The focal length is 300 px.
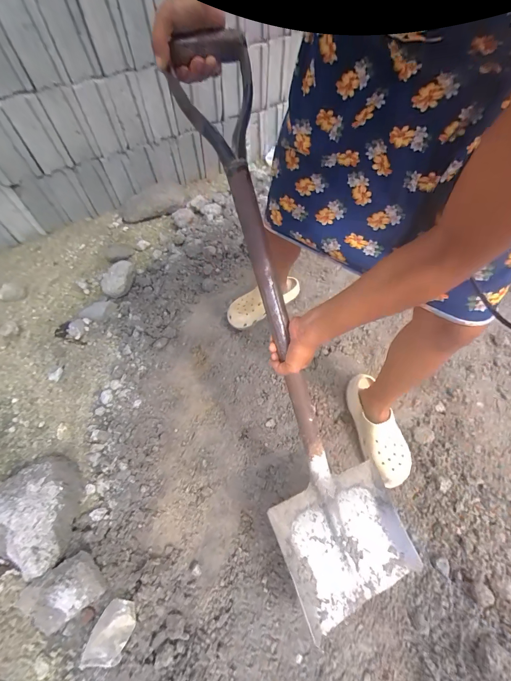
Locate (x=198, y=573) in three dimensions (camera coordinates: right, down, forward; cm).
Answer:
(-12.1, 49.6, 63.4)

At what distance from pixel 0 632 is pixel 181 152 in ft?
4.96

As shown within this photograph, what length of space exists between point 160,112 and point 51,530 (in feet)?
4.31

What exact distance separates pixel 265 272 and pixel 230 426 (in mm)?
483

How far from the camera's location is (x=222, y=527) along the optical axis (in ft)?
2.24

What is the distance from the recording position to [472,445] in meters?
0.75

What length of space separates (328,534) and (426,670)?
274mm

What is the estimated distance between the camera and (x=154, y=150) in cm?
117.7

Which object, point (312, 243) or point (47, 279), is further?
point (47, 279)

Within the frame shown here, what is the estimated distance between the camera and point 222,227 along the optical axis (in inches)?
44.22

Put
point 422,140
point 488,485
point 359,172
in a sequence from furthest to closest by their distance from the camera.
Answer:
point 488,485
point 359,172
point 422,140

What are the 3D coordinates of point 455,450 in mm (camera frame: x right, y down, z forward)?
(503, 275, 748)

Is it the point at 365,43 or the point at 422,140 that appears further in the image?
the point at 422,140

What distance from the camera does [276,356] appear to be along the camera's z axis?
0.49m

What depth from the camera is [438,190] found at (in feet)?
1.33

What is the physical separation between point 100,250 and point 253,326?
0.67 meters

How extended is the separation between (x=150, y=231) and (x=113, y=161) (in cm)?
27.1

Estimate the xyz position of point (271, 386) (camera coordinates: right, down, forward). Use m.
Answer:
(0.045, 0.131, 0.850)

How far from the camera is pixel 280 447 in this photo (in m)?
0.76

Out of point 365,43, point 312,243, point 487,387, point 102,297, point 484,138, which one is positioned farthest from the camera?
point 102,297

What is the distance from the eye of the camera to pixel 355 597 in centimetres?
54.3

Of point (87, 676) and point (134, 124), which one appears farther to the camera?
point (134, 124)

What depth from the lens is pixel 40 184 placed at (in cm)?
104.1
